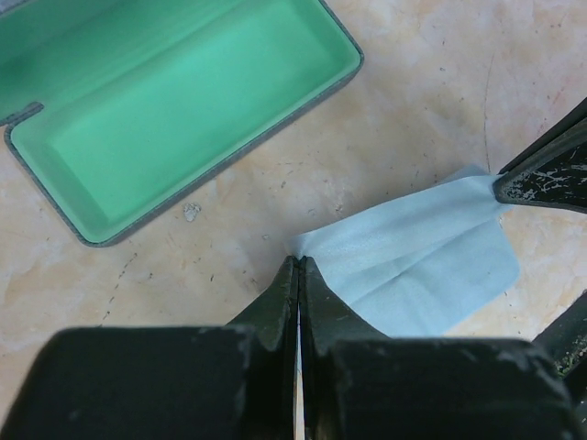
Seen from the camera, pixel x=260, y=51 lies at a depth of 18.9 centimeters.
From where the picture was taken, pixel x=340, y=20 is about 20.1 centimeters away.
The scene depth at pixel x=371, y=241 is 16.0 centimeters.
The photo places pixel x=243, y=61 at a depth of 18.7 centimeters.
